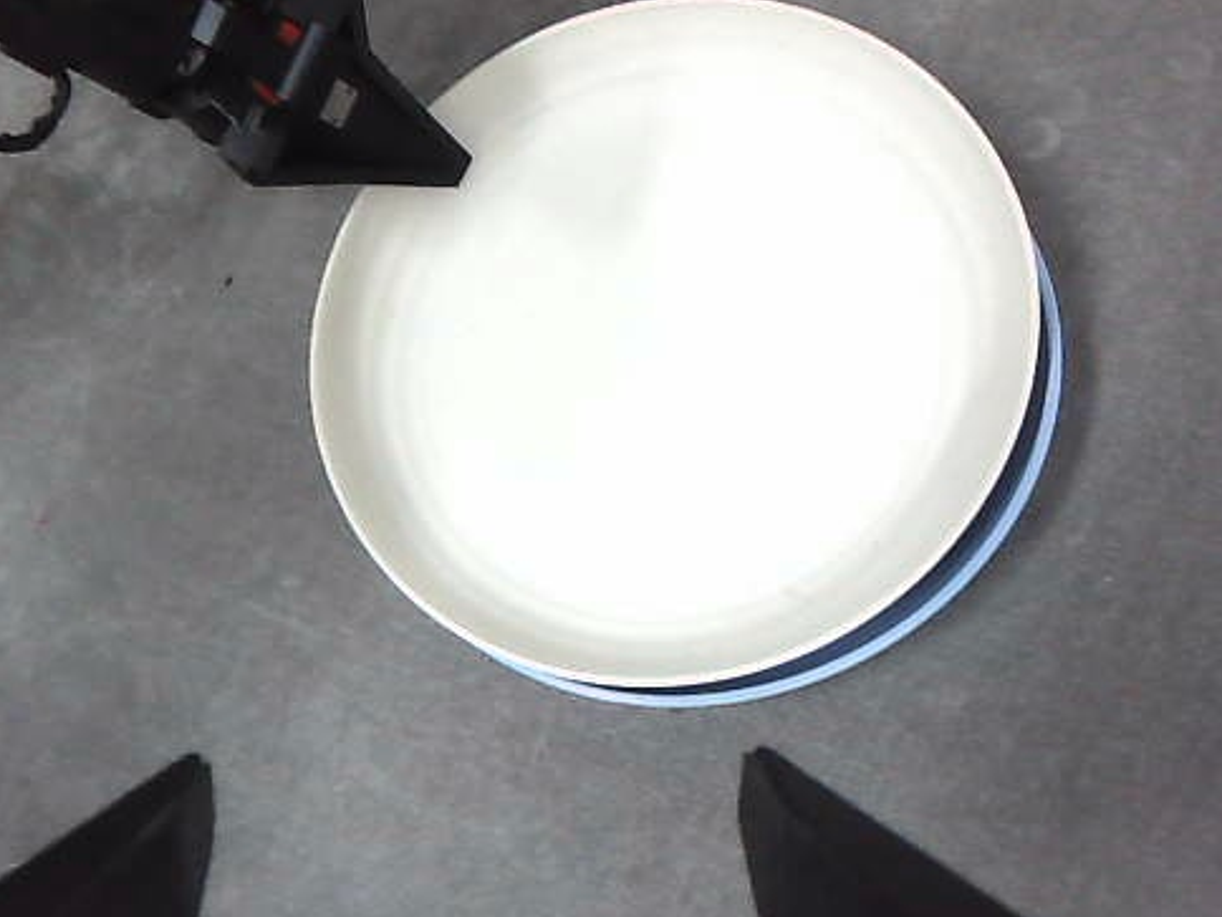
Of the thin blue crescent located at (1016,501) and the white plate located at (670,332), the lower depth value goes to the thin blue crescent.
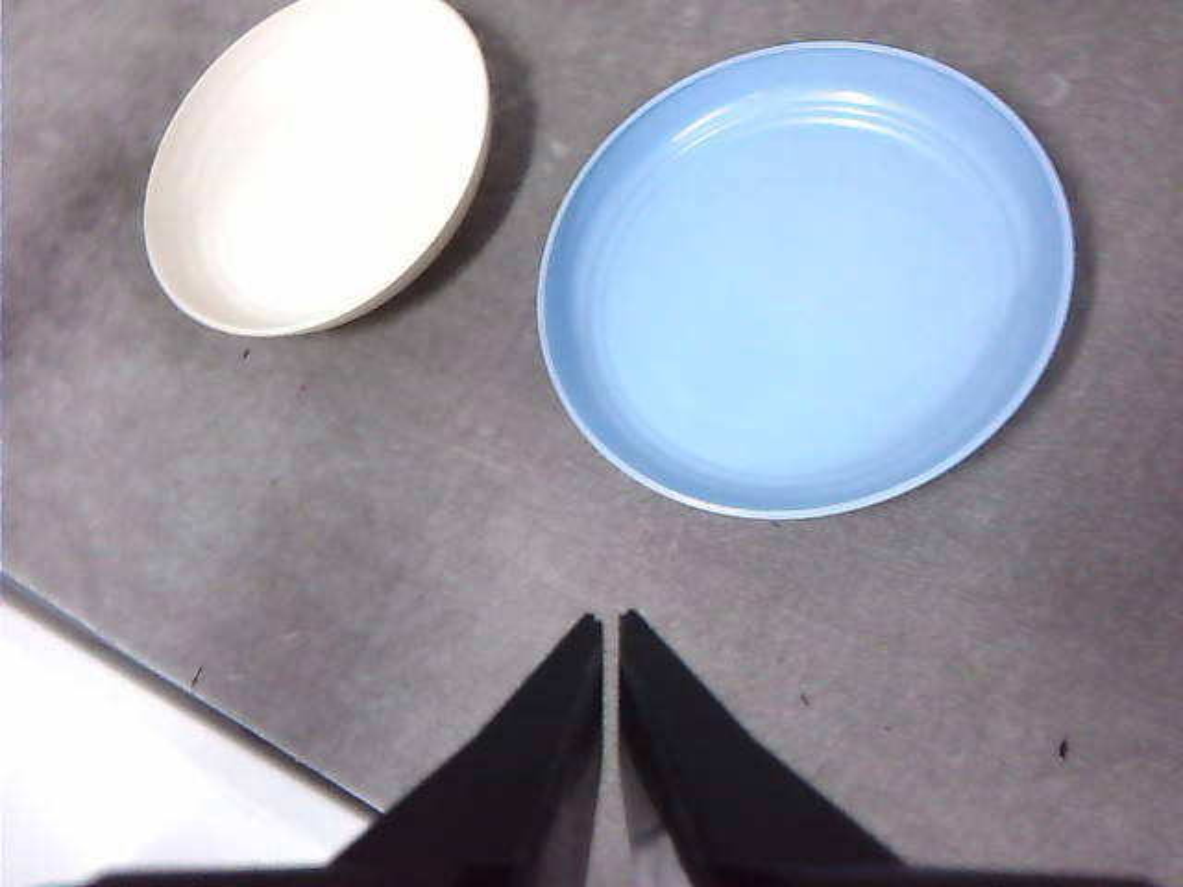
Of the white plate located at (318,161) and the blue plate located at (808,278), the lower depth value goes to the blue plate.
